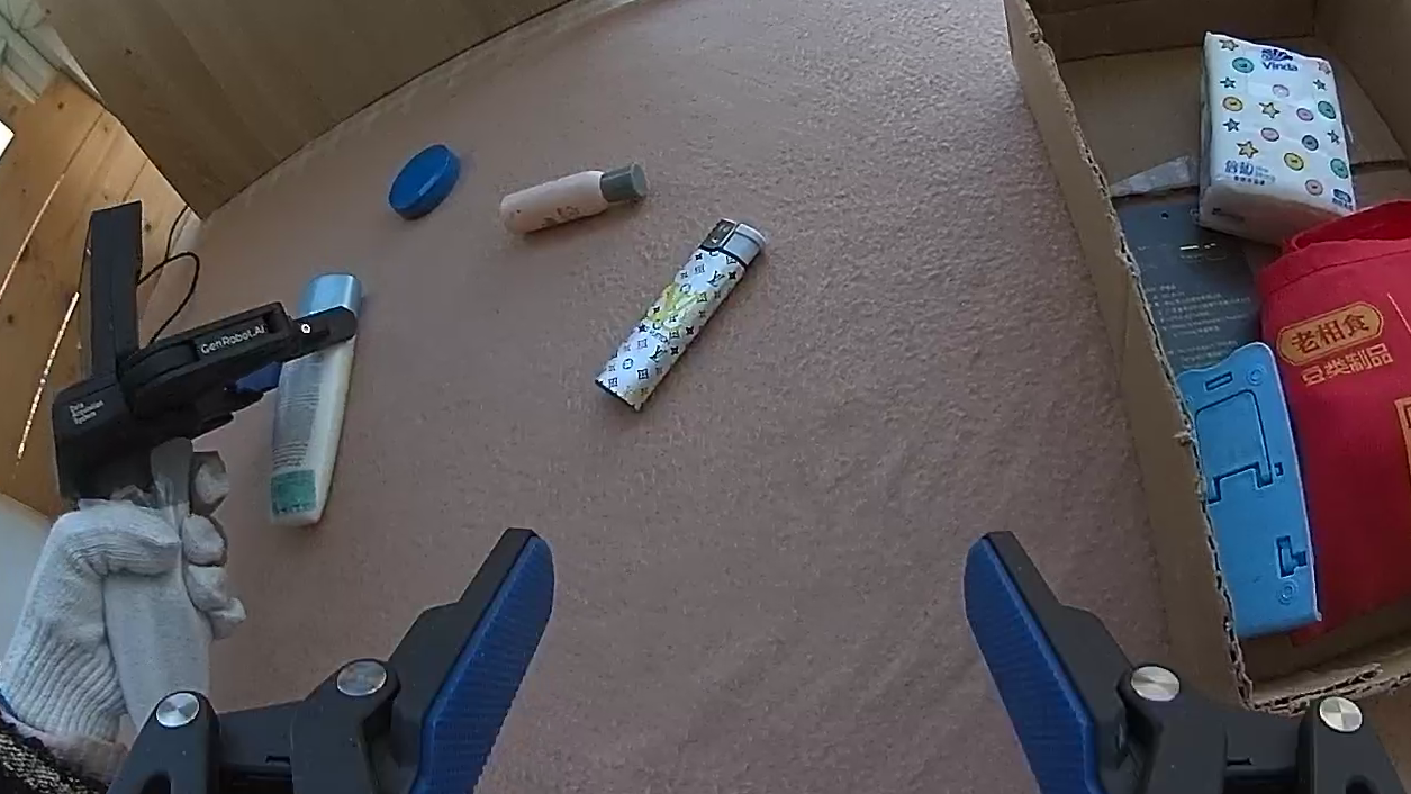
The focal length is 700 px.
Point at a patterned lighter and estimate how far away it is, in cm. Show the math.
Position in the image: (717, 264)
Endpoints: (615, 396), (748, 223)
Apparent span = √((748 - 615)² + (396 - 223)²) = 218 px
Physical span ≈ 8.3 cm
Depth = focal length · physical span / apparent span = 700 · 8.3 / 218 = 26.7 cm
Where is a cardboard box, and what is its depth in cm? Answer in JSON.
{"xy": [1111, 10], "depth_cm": 23.2}
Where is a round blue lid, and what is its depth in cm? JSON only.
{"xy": [430, 173], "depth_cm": 37.3}
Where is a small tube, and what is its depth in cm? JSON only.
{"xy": [580, 194], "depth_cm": 30.2}
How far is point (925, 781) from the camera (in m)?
0.164
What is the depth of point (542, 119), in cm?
37.3
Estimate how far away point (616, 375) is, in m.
0.253
